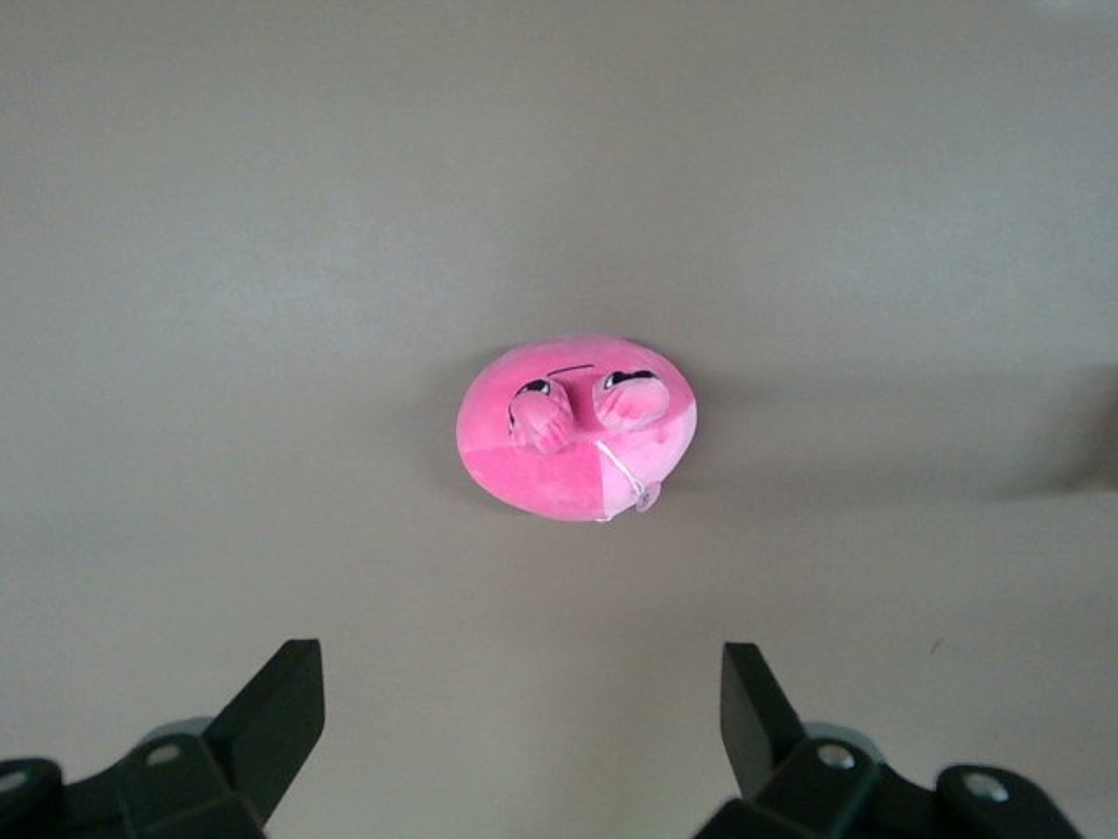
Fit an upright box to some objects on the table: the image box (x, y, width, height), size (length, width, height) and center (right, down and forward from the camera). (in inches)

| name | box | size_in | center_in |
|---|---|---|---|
| pink plush toy | [458, 336, 239, 185] | [6.9, 5.4, 7.4] | [0.5, 0.2, 20.8] |

